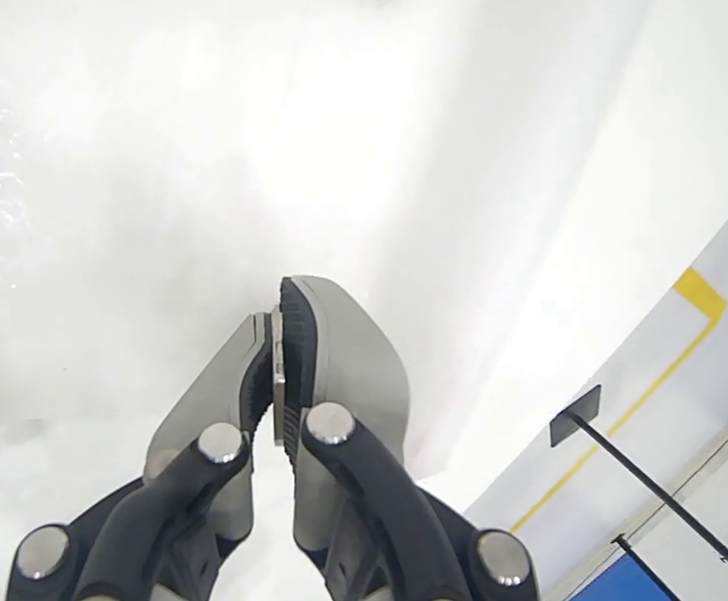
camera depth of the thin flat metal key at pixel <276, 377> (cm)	11
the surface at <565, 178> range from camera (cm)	26
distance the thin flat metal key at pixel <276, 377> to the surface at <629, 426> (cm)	316
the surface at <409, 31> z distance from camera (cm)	16
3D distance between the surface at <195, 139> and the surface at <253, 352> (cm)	8
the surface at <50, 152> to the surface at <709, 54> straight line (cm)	31
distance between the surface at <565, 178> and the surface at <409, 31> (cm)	13
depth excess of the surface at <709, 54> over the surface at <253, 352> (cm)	15
